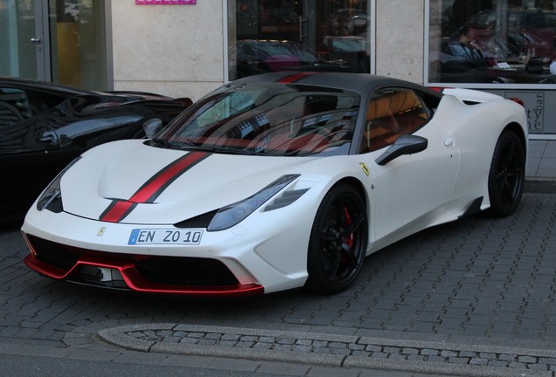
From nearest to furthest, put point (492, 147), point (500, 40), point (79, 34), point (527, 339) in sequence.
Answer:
point (527, 339), point (492, 147), point (500, 40), point (79, 34)

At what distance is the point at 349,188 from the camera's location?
25.5 feet

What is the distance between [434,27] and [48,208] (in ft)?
31.2

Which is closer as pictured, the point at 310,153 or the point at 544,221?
the point at 310,153

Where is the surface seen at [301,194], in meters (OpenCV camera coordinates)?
(0.14, 0.03, 7.30)

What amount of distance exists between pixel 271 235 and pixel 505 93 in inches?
383

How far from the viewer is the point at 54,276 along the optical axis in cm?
743

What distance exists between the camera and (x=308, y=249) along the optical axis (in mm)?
7289

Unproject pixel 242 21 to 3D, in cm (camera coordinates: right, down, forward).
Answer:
(-49, -232, 1720)

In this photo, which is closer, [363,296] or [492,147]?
[363,296]

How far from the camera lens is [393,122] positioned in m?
8.96

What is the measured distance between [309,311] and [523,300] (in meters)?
1.33

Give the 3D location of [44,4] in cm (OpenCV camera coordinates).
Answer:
(-357, -281, 1896)

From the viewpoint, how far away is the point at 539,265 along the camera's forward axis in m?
8.64

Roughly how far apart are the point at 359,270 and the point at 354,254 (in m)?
0.11

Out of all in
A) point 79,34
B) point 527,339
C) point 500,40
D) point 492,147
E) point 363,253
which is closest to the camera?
point 527,339

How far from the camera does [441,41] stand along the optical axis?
53.6ft

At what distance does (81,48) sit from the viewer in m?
19.3

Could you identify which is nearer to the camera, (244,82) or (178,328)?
(178,328)

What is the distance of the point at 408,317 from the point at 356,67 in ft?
32.5

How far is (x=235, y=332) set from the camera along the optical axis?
268 inches

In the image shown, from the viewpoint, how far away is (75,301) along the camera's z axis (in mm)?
7711

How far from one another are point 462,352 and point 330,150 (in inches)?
88.3
